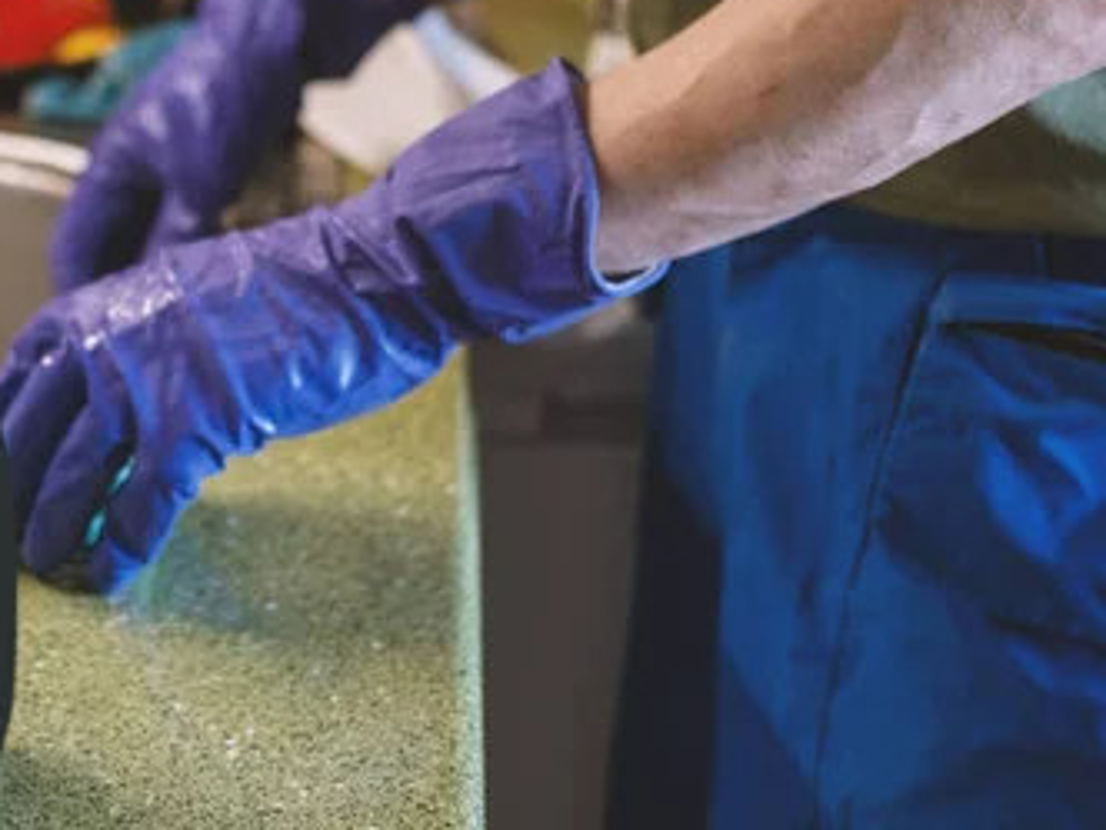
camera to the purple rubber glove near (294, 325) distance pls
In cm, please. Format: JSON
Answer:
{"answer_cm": 131.9}
